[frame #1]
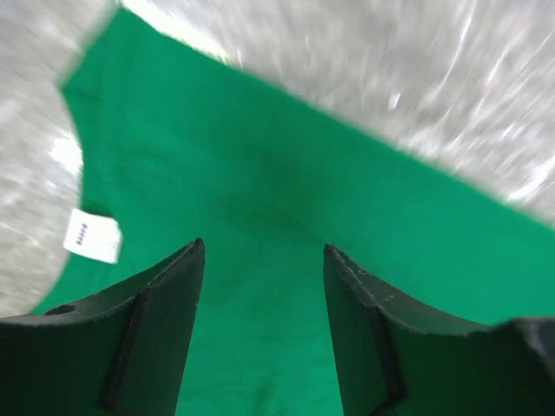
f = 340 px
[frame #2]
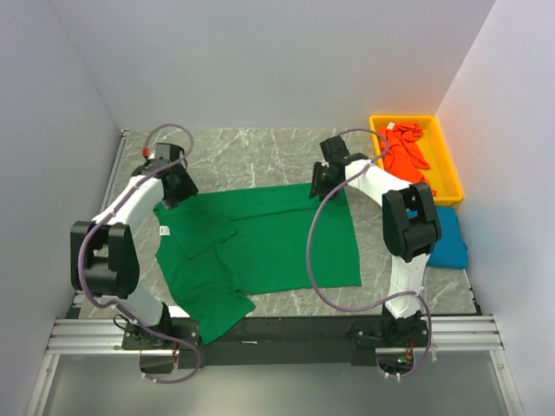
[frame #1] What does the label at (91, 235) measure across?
35 mm
